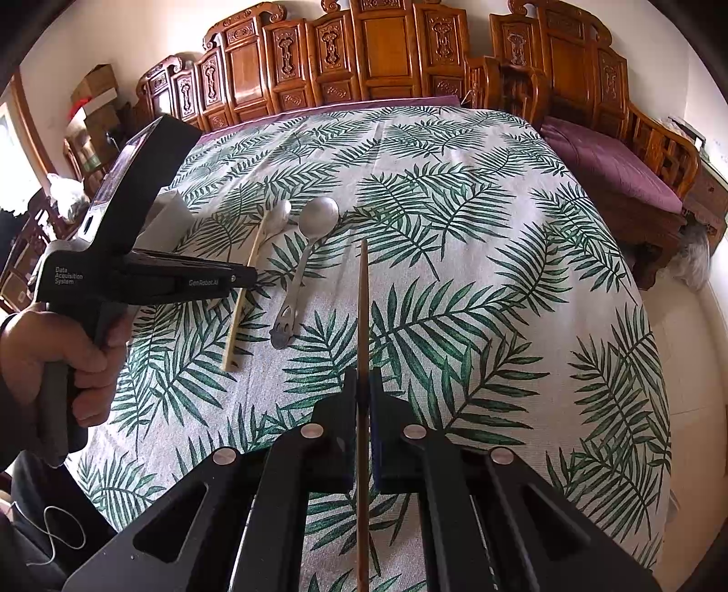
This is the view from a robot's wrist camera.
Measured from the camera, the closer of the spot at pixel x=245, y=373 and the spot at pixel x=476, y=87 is the spot at pixel x=245, y=373.
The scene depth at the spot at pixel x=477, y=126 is 41.6 centimeters.
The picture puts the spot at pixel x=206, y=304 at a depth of 23.6 centimeters.
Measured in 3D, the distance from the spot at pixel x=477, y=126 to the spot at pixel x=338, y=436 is 55.6 centimeters.
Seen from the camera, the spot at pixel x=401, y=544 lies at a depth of 11.1 centimeters.
